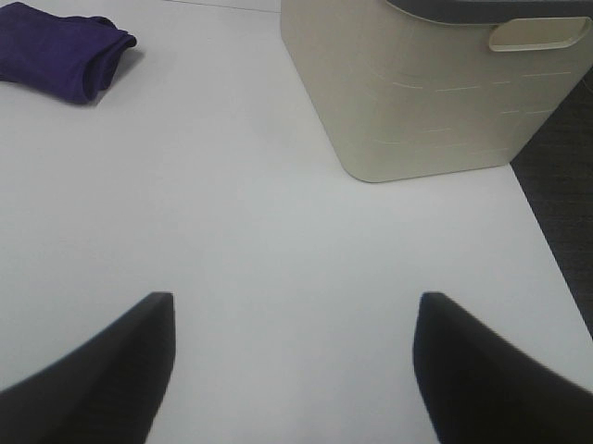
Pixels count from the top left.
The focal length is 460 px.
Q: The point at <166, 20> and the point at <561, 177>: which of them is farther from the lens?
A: The point at <561, 177>
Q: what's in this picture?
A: a white tabletop with a folded dark purple cloth at the top left and a beige bin with a dark rim at the top right, plus two dark gripper fingers at the bottom.
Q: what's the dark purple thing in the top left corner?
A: a folded cloth
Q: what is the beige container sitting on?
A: a white table
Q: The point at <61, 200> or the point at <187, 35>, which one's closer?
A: The point at <61, 200>
